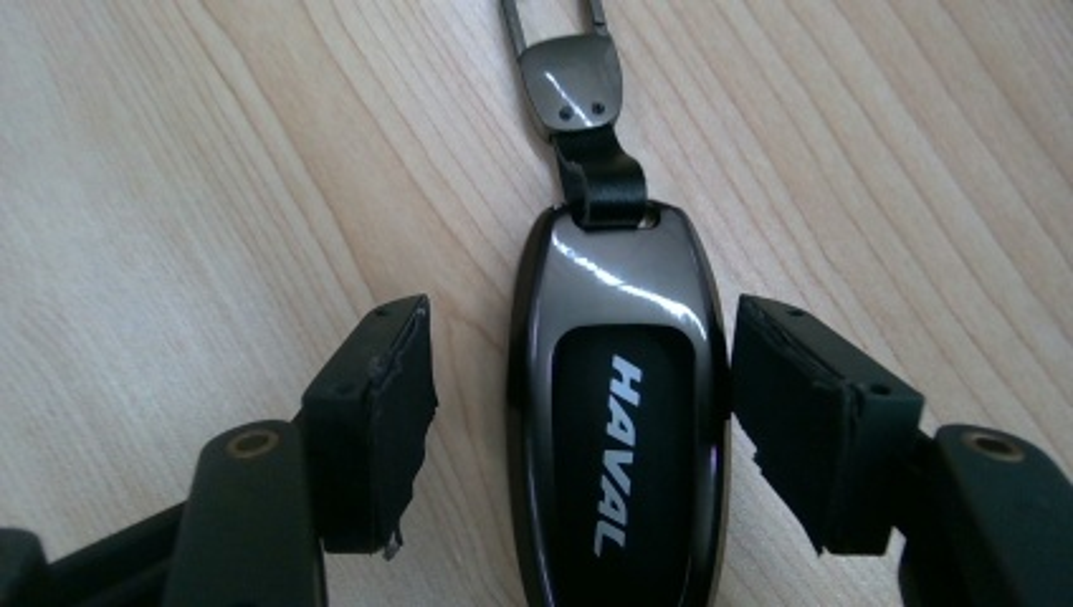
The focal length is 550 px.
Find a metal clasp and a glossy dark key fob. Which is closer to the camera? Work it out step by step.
Metal clasp: at (570, 72), depth ≈ 11.2 cm
Glossy dark key fob: at (621, 375), depth ≈ 8.5 cm
Comparison: 8.5 < 11.2
Closer: glossy dark key fob
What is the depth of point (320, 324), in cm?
11.4
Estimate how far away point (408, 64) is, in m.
0.120
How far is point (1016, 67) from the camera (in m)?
0.124
